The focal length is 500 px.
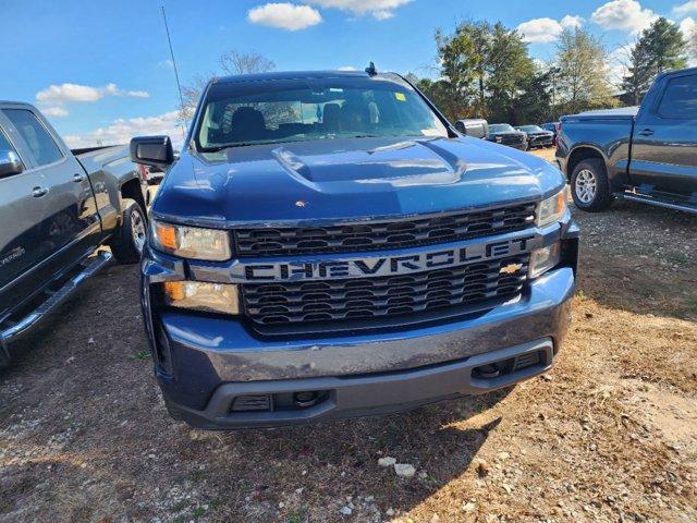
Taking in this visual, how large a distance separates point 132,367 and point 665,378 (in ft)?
10.9

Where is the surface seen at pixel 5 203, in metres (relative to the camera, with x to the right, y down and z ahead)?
(-2.25, -0.38, 3.29)

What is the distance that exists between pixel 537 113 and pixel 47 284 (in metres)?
49.2

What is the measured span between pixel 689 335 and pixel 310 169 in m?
2.82

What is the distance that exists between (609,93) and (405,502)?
49.9 meters

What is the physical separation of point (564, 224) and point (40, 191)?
12.0ft

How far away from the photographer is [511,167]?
222cm

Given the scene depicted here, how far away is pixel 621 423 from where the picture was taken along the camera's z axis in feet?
8.18

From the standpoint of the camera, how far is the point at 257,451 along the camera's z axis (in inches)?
97.3

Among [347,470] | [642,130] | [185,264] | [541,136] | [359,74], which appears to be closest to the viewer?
[185,264]

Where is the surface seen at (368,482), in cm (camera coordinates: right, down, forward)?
(9, 99, 225)

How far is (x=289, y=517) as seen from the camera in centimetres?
208

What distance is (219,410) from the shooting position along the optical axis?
194 cm

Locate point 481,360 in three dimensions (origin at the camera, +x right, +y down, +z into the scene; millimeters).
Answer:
(535, 395, 2006)

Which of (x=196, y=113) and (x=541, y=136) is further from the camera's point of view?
(x=541, y=136)

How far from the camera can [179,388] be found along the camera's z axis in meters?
1.97

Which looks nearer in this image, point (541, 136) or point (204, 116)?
point (204, 116)

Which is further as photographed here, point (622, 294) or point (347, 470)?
point (622, 294)

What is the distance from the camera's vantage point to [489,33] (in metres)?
44.8

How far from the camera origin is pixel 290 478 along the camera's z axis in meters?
2.29

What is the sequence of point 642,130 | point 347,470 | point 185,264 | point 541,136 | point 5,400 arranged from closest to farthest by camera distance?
point 185,264, point 347,470, point 5,400, point 642,130, point 541,136

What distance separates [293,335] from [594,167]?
20.8ft

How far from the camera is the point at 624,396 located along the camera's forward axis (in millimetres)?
2705
